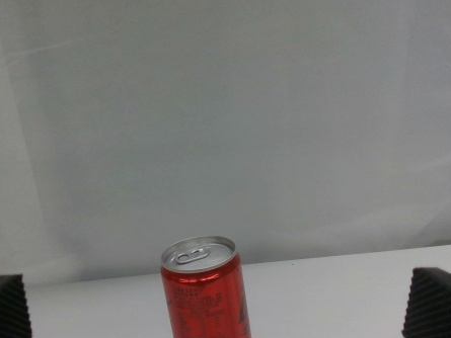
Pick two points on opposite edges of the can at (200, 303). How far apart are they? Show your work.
Physical size ≈ 5.1 cm
Edge pixels: (168, 308), (244, 297)
Size in pixels = √((244 - 168)² + (308 - 297)²) = 77 px
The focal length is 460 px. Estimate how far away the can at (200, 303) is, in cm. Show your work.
Distance from the camera = focal length · physical size / size in pixels = 460 · 5.1 / 77 = 30.5 cm
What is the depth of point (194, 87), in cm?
55.4
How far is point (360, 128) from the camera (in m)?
0.56
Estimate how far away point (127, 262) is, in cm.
64.0
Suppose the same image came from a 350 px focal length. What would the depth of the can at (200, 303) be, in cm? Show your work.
Distance from the camera = focal length · physical size / size in pixels = 350 · 5.1 / 77 = 23.2 cm
